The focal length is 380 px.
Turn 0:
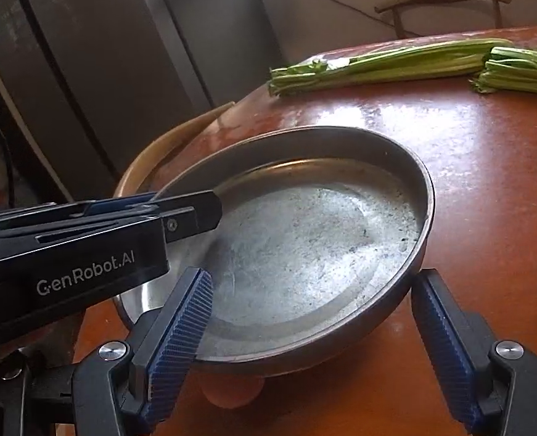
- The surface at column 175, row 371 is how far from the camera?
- 3.6 inches
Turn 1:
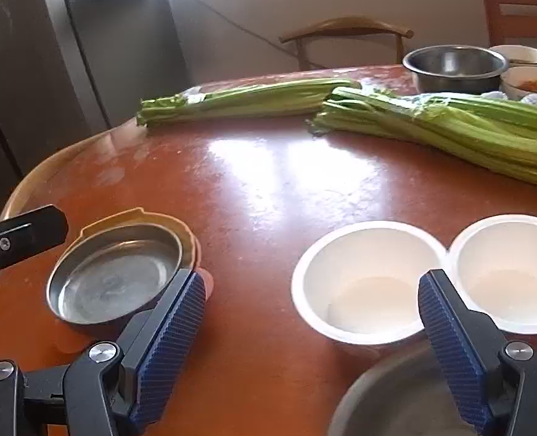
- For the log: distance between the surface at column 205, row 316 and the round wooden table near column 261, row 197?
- 6.5 inches
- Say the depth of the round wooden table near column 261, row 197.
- 17.2 inches
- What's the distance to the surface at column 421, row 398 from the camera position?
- 8.1 inches
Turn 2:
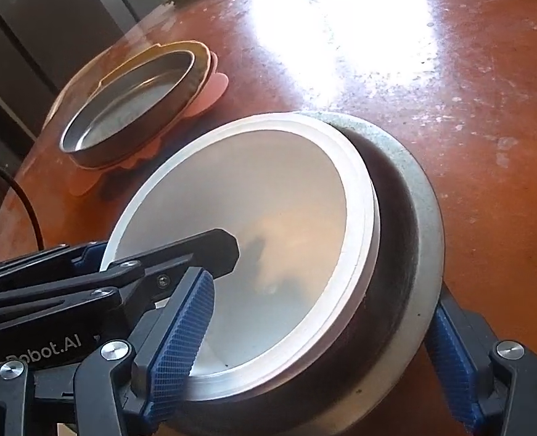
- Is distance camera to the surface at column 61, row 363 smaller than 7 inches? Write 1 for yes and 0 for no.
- 1
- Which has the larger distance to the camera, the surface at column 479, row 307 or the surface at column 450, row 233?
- The surface at column 450, row 233
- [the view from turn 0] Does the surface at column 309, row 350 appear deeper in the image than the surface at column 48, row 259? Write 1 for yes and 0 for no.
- 1
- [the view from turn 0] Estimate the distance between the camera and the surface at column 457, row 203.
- 12.8 inches
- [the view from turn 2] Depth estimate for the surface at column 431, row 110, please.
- 7.8 inches
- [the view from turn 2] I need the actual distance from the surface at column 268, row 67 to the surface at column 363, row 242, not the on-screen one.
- 9.9 inches
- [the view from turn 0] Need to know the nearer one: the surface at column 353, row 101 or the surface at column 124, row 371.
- The surface at column 124, row 371
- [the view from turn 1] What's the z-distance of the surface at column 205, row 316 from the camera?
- 12.7 inches
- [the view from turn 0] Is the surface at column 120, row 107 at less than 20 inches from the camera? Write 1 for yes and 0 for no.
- 0
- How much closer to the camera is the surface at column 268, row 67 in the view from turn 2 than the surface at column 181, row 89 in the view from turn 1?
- 44.3 inches
